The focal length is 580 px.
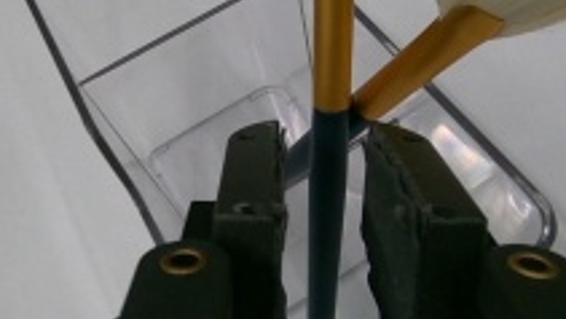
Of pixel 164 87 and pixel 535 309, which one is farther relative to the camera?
pixel 164 87

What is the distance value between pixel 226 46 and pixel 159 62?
0.062 ft

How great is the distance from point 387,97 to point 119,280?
149 millimetres

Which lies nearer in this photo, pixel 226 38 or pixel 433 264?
pixel 433 264

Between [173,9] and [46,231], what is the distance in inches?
4.08

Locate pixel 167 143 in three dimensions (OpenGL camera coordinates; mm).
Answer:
(-35, 5, -177)

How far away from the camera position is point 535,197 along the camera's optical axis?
0.096 metres

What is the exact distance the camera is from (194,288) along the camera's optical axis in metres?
0.065

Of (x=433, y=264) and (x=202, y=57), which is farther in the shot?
(x=202, y=57)

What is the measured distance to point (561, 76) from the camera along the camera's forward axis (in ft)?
0.738

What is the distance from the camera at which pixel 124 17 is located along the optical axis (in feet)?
0.555

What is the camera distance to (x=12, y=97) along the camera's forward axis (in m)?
0.257

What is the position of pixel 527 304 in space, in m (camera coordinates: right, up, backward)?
(0.026, -0.015, -0.063)

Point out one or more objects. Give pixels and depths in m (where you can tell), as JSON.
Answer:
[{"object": "clear organizer", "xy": [100, 6]}, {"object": "slim brush", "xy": [331, 73], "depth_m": 0.089}]

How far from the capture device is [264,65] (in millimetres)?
164

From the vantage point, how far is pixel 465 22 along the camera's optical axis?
9.0 cm

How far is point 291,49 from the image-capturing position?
0.161m

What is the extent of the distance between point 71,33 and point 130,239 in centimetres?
8.9
